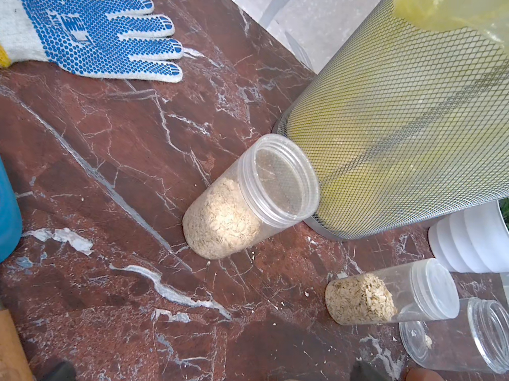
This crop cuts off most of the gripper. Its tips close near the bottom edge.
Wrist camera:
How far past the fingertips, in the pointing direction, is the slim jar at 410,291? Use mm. Around 144mm to go.
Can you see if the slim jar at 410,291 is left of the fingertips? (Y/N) N.
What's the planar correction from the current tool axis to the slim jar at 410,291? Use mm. The gripper should go 190mm to the right and 85mm down.
